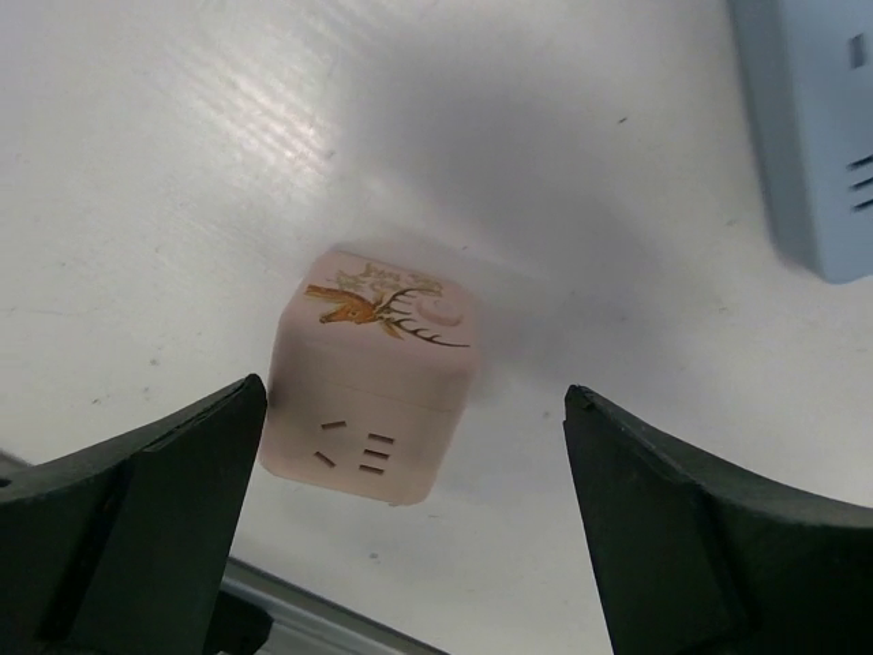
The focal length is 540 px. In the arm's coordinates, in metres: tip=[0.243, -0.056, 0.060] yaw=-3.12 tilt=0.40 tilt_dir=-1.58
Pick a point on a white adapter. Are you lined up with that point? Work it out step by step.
White adapter: pixel (374, 367)
Going straight down, the gripper lands at: (413, 385)
Gap right in the image ≈ -0.011 m
Gap up in the image ≈ 0.006 m
Image right, in the arm's axes = (cos(yaw), sin(yaw)) = (cos(-3.12), sin(-3.12)) = (-1.000, -0.022)
Image up, in the arm's axes = (-sin(yaw), cos(yaw)) = (0.022, -1.000)
Move = gap right · image right + gap up · image up = -0.011 · (-1.000, -0.022) + 0.006 · (0.022, -1.000) = (0.011, -0.006) m
New position = tip + move = (0.243, -0.056) + (0.011, -0.006) = (0.254, -0.062) m
Distance to move = √(0.011² + (-0.006)²) = 0.013 m
Lined up (within 0.02 m)? 0.013 < 0.02, so yes
